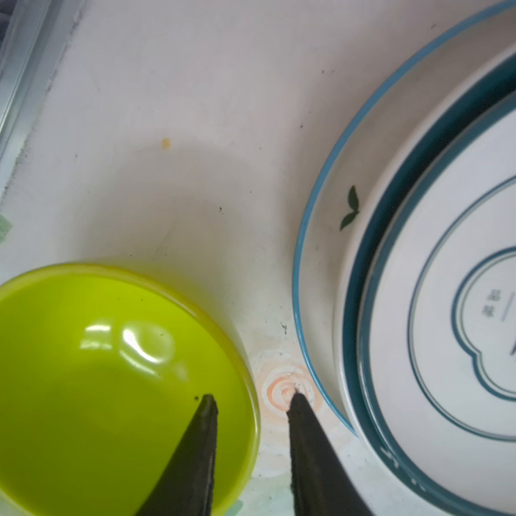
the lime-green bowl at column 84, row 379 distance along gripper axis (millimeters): 42
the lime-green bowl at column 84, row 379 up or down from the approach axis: down
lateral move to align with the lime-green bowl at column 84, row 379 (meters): left: 0.08
